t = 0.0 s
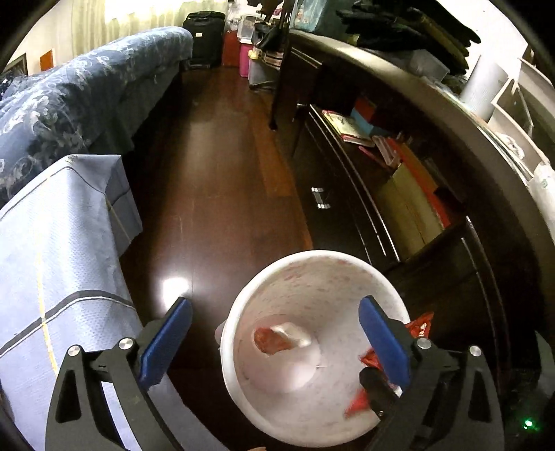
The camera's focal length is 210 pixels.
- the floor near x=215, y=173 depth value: 35.9 inches
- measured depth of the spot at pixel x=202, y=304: 24.4 inches
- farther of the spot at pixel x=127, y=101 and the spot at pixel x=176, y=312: The spot at pixel x=127, y=101
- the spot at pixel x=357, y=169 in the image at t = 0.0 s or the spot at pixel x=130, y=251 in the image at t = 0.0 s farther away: The spot at pixel x=130, y=251 in the image at t = 0.0 s
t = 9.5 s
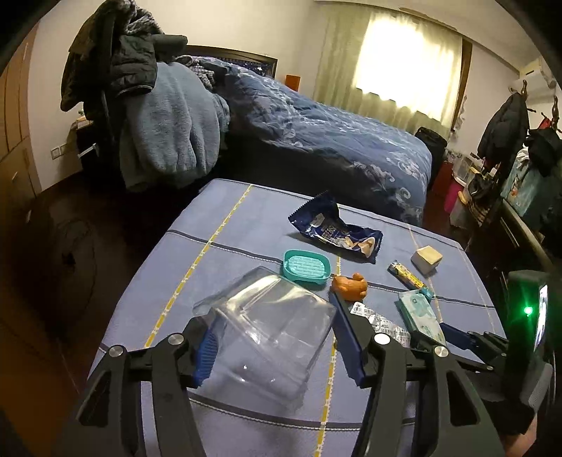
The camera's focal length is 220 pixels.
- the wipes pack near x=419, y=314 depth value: 8.0 inches
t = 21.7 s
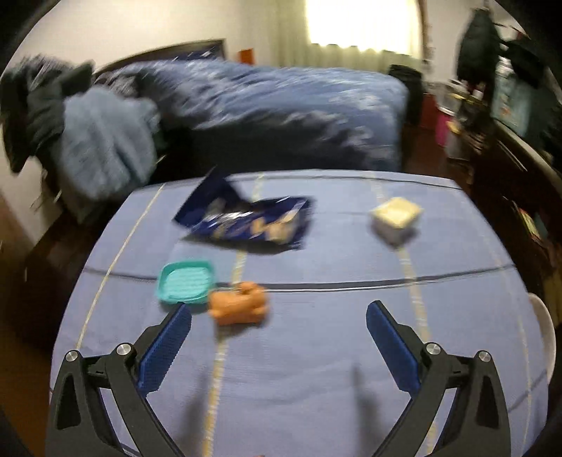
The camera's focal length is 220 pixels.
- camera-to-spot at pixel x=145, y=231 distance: 9.3 inches
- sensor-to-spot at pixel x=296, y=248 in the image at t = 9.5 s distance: 10.8 inches
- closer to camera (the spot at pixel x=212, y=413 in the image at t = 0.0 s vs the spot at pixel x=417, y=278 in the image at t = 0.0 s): The spot at pixel x=417, y=278 in the image at t = 0.0 s
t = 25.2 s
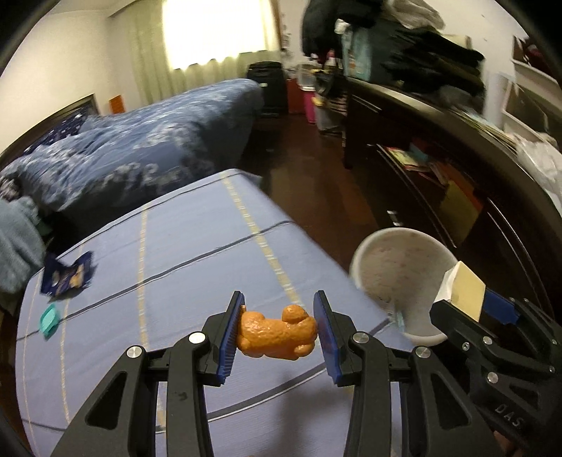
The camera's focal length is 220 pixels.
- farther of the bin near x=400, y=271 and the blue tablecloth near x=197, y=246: The bin
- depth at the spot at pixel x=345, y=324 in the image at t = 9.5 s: 3.6 inches
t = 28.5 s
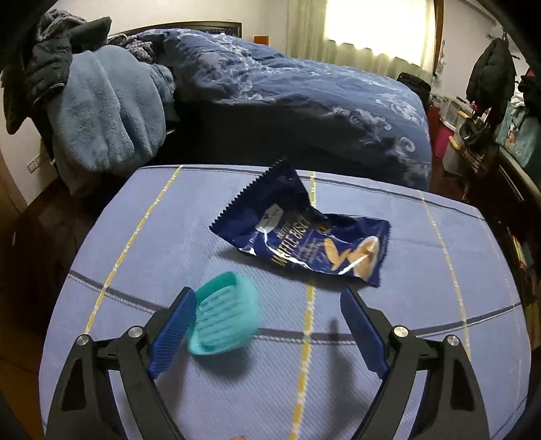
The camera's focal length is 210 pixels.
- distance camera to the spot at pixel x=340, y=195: 8.3 inches
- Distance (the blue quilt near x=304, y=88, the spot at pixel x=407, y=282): 15.7 inches
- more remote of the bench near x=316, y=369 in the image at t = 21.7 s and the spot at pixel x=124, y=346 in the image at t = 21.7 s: The bench near x=316, y=369 in the image at t = 21.7 s
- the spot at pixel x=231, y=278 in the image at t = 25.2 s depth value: 8.7 inches
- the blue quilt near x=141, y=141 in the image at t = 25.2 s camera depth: 17.3 inches
